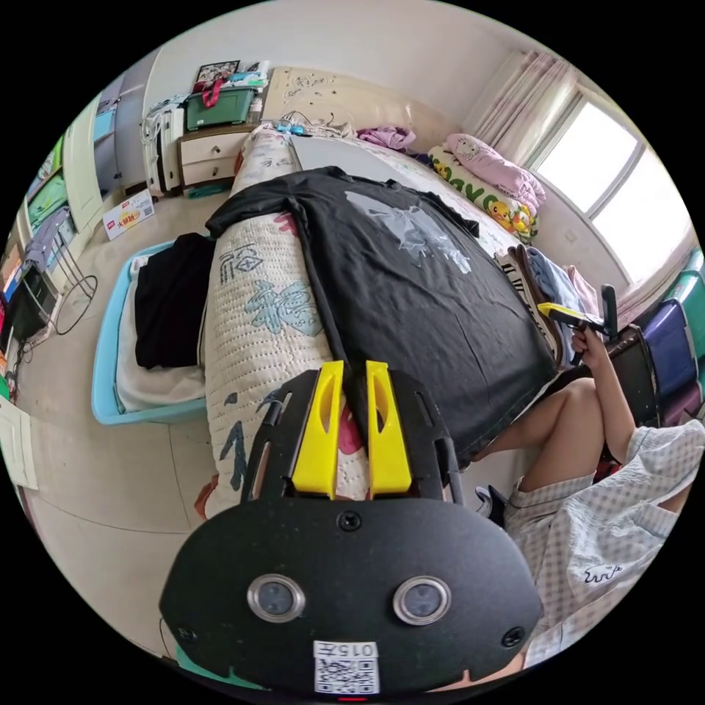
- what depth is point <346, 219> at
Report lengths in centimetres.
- roughly 28 cm
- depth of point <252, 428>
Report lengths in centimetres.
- roughly 14 cm
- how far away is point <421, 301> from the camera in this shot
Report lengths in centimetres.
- roughly 23 cm
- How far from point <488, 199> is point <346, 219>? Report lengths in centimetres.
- roughly 120 cm
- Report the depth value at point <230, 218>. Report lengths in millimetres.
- roughly 231 mm
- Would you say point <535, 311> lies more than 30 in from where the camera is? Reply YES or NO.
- NO
